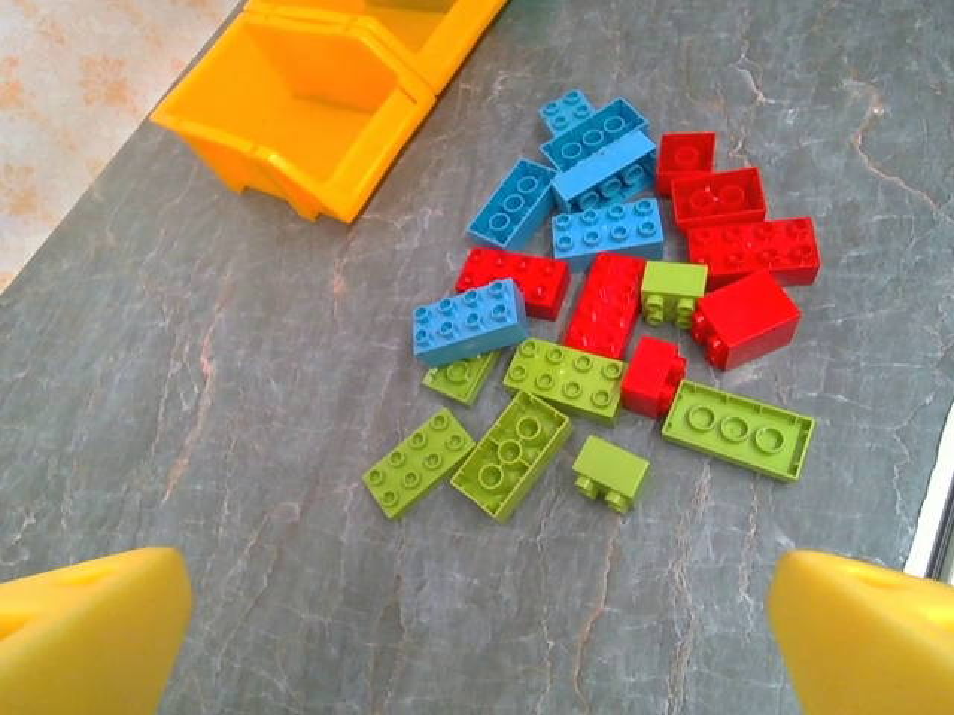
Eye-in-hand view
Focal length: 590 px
**Question:** If the arm on the image's right takes whichever of the two is further right, which does it take, the green lego seen at (763,438) or the studs-up lime lego seen at (433,453)?
**Answer:** The green lego.

**Question:** Suppose a grasp at the current spot misses the green lego seen at (763,438). Seen from the camera, which side of the green lego seen at (763,438) did the empty grasp land on, right or left?
**Answer:** Left.

